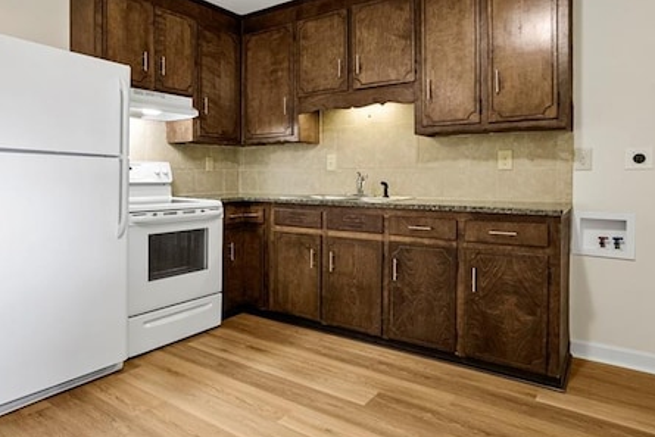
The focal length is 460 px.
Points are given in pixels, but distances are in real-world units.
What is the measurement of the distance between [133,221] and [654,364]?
2971mm

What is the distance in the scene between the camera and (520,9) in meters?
2.67

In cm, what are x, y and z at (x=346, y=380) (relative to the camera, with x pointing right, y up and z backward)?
(9, -84, -250)

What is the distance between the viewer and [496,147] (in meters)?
3.09

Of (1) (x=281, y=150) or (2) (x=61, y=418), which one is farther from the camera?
(1) (x=281, y=150)

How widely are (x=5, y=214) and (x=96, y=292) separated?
59cm

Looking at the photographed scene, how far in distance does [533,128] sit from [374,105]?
1.13 m

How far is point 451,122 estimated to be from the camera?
2919 millimetres

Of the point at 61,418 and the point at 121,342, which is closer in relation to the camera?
the point at 61,418

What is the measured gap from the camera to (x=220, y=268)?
3.21 m

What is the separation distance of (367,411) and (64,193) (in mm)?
1733

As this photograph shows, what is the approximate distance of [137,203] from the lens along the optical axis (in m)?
2.90

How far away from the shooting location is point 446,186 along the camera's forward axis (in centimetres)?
327

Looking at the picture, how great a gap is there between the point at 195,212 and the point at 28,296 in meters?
1.15

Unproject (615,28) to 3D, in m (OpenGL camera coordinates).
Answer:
(1.61, 1.08, -2.68)

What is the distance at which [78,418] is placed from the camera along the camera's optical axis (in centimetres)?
198

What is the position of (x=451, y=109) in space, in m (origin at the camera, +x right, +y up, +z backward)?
(0.76, 0.69, -2.91)

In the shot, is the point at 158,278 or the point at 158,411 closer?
the point at 158,411

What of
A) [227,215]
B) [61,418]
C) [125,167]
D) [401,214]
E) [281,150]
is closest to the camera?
[61,418]

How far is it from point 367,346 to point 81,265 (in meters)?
1.75

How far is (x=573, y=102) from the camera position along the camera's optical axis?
111 inches

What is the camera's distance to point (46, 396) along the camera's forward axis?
2127 mm

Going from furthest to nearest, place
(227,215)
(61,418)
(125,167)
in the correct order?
(227,215) → (125,167) → (61,418)
